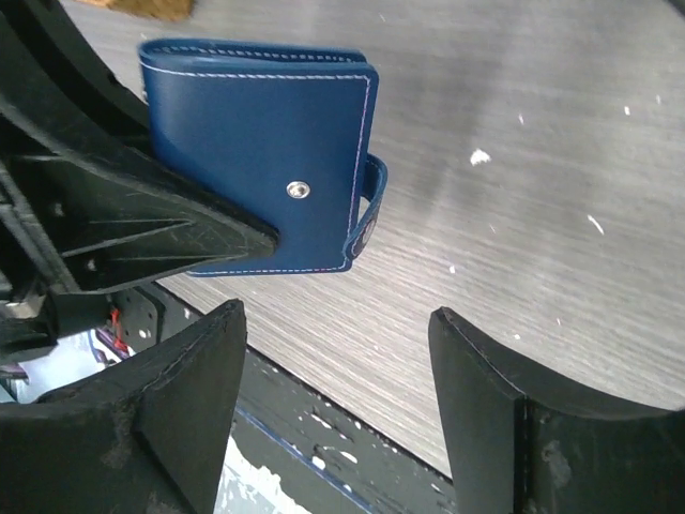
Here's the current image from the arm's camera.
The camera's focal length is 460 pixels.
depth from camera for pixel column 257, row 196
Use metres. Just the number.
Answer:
0.179
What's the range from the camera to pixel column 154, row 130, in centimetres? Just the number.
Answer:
15.8
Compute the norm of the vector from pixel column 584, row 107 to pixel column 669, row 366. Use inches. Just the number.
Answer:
4.9
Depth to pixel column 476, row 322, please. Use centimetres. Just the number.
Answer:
25.8
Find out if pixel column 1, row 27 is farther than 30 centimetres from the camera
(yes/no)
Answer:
no
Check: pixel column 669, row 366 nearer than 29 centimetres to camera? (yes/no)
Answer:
yes
